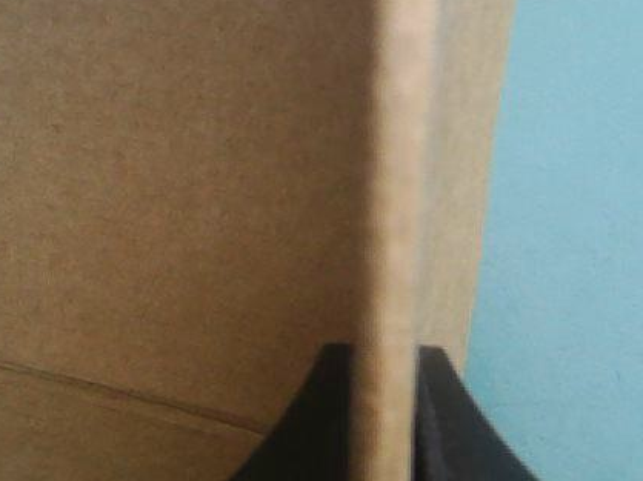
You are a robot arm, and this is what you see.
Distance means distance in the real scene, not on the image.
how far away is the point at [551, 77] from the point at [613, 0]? About 44 millimetres apart.
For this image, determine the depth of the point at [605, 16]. 320 millimetres.
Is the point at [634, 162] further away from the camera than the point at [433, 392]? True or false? true
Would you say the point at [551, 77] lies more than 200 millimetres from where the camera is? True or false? true
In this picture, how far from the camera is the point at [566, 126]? Roughly 316 millimetres from the viewpoint.
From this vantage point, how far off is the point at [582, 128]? I'd say 315 millimetres.
